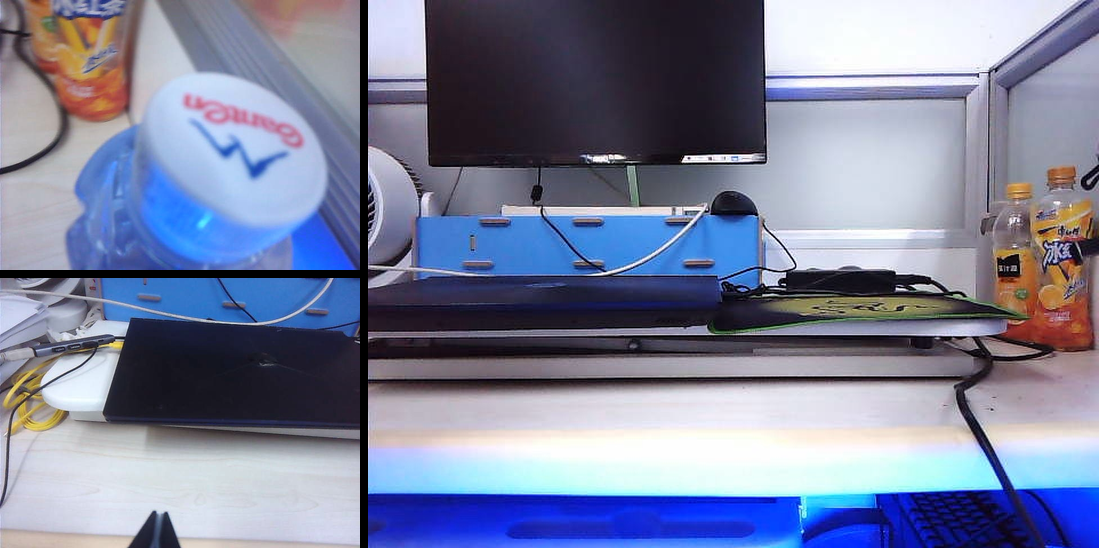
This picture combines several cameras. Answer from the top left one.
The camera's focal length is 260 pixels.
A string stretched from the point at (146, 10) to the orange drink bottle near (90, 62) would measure 0.06 metres.
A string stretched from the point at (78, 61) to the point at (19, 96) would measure 0.10 metres.
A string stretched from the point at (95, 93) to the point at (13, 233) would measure 0.13 metres.
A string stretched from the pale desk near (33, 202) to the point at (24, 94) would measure 0.12 metres.
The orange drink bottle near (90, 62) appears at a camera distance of 0.21 metres.
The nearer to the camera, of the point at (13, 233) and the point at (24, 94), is the point at (13, 233).
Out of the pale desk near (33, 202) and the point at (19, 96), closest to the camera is the pale desk near (33, 202).
